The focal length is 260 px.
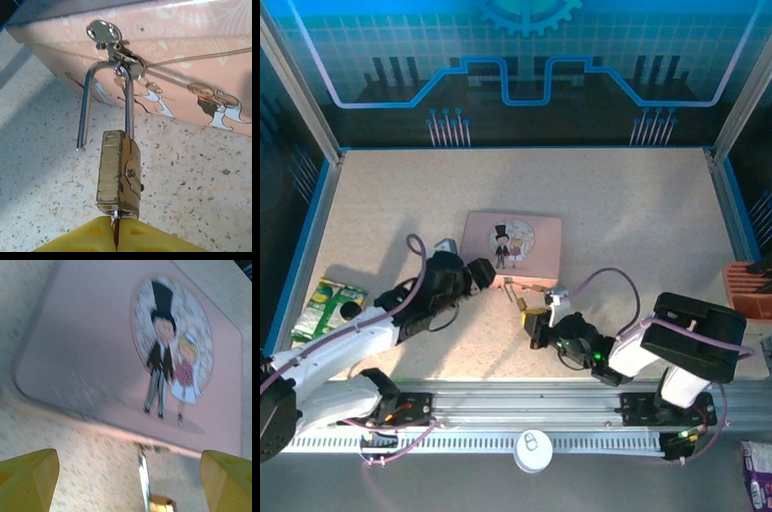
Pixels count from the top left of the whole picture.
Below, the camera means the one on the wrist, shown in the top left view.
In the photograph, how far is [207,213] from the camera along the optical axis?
0.126 meters

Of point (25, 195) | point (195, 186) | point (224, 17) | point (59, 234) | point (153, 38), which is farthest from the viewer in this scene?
point (25, 195)

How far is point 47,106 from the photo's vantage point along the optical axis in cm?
26.8

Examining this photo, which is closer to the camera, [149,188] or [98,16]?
[98,16]

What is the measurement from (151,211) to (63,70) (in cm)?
12.8

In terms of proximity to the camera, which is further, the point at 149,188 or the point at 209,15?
the point at 149,188

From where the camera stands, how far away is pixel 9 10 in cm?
64.3

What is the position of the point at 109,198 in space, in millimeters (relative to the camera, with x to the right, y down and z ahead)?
(-5, 24, 83)

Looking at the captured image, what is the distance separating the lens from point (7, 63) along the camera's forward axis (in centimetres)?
42.3

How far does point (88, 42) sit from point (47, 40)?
3.0cm

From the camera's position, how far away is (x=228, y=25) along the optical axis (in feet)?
0.268

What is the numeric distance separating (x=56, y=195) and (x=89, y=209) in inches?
1.43

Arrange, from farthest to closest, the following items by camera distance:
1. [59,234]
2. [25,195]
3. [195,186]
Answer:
[25,195] > [59,234] > [195,186]

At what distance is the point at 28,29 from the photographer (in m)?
0.160

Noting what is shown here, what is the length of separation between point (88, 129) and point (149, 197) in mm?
86

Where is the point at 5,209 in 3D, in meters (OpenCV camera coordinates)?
(-0.102, 0.070, 0.207)

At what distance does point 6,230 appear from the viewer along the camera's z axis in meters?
0.192

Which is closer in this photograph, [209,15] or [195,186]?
[209,15]

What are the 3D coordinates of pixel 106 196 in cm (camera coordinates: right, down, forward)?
(-0.6, 2.3, 8.4)

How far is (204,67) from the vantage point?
0.110 metres

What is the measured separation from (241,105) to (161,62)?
0.041m

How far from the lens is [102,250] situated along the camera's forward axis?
0.219 ft

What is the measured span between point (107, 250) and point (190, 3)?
0.078 meters
